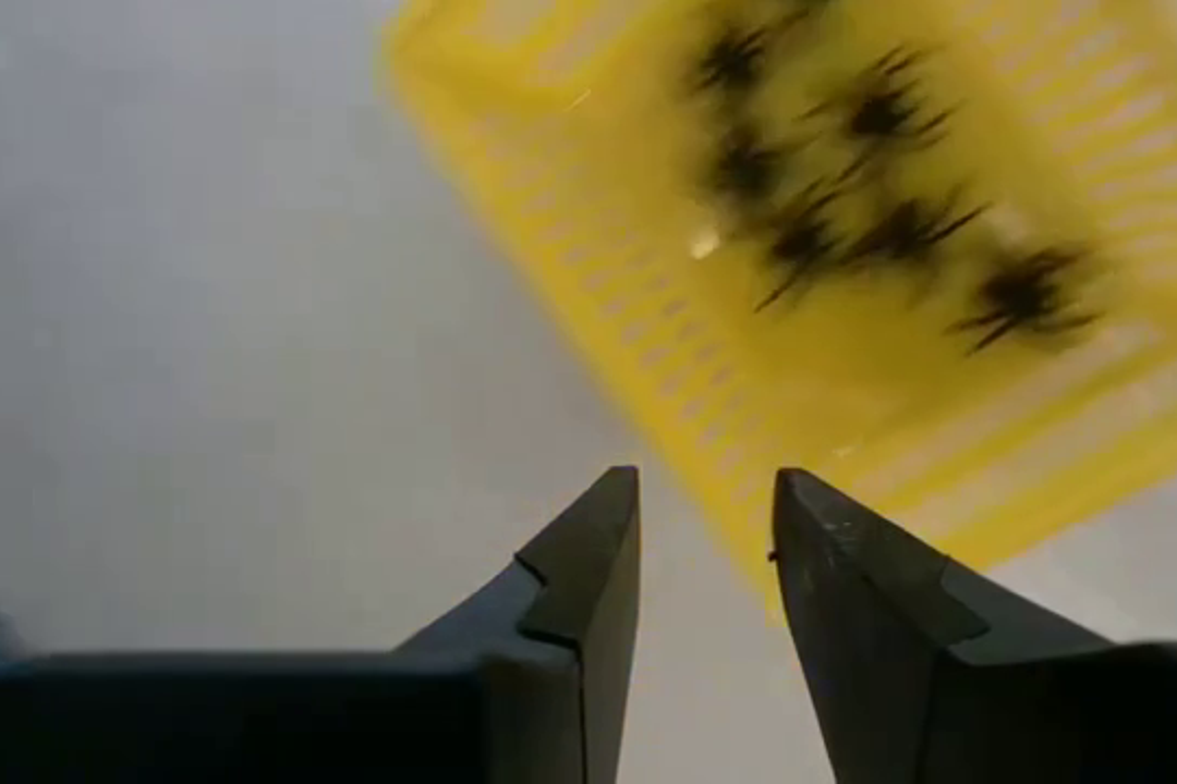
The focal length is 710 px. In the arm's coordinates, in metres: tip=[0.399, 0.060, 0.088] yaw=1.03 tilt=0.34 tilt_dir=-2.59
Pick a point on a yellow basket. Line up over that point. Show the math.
Yellow basket: at (997, 443)
Going straight down, the gripper lands at: (788, 400)
Offset right in the image ≈ 0.049 m
Offset up in the image ≈ -0.004 m
Image right, in the arm's axes = (cos(yaw), sin(yaw)) = (cos(1.03), sin(1.03)) = (0.515, 0.857)
Image up, in the arm's axes = (-sin(yaw), cos(yaw)) = (-0.857, 0.515)
Move = offset right × image right + offset up × image up = 0.049 × (0.515, 0.857) + (-0.004) × (-0.857, 0.515) = (0.029, 0.040) m
New position = tip + move = (0.399, 0.060) + (0.029, 0.040) = (0.428, 0.100) m
Distance to move = √(0.029² + 0.040²) = 0.049 m
Already lined up (within 0.02 m)? 0.049 ≥ 0.02, so no
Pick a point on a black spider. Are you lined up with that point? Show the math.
Black spider: at (1021, 295)
Going straight down, the gripper lands at: (788, 400)
Offset right in the image ≈ 0.053 m
Offset up in the image ≈ 0.028 m
Image right, in the arm's axes = (cos(yaw), sin(yaw)) = (cos(1.03), sin(1.03)) = (0.515, 0.857)
Image up, in the arm's axes = (-sin(yaw), cos(yaw)) = (-0.857, 0.515)
Move = offset right × image right + offset up × image up = 0.053 × (0.515, 0.857) + 0.028 × (-0.857, 0.515) = (0.003, 0.060) m
New position = tip + move = (0.399, 0.060) + (0.003, 0.060) = (0.402, 0.120) m
Distance to move = √(0.003² + 0.060²) = 0.060 m
Lined up (within 0.02 m)? 0.060 ≥ 0.02, so no
